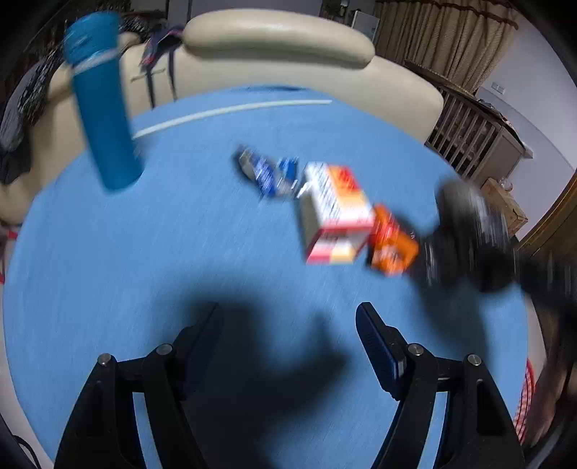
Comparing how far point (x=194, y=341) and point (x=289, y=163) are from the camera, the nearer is point (x=194, y=341).
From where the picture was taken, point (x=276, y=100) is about 42 centimetres away.
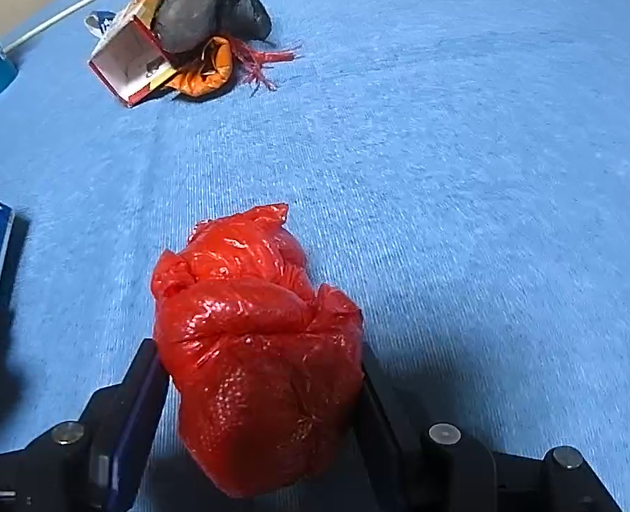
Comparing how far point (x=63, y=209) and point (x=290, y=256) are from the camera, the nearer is point (x=290, y=256).
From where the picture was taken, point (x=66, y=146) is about 25 centimetres away.
